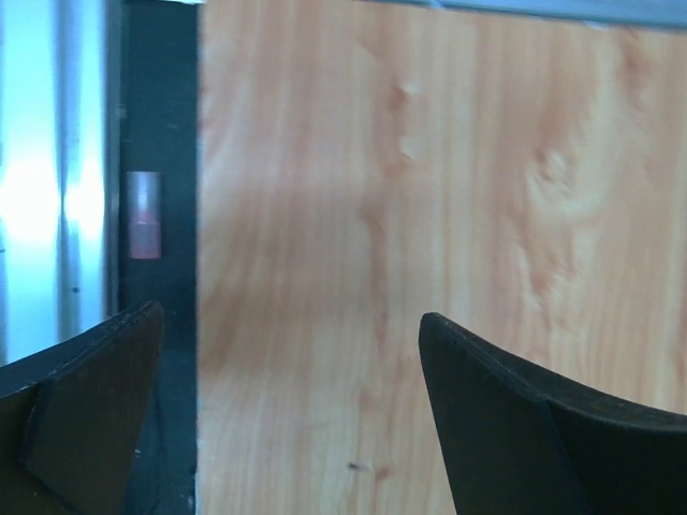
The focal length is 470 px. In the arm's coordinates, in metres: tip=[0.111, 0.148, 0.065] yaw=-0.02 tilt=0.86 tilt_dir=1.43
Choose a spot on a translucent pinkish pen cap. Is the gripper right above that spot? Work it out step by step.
Translucent pinkish pen cap: pixel (142, 179)
Where the gripper would land: (272, 300)
Gap right in the picture: about -0.056 m
Gap up in the picture: about 0.052 m
Picture right, in the arm's axes = (cos(yaw), sin(yaw)) = (cos(-0.02), sin(-0.02)) = (1.000, -0.020)
Picture up, in the arm's axes = (-sin(yaw), cos(yaw)) = (0.020, 1.000)
Move = gap right * picture right + gap up * picture up = -0.056 * (1.000, -0.020) + 0.052 * (0.020, 1.000) = (-0.055, 0.053) m
Target = tip + move = (0.111, 0.148) + (-0.055, 0.053) = (0.056, 0.201) m
Distance to move = sqrt((-0.055)^2 + 0.053^2) = 0.076 m
Lined up (within 0.02 m)? 0.076 >= 0.02, so no
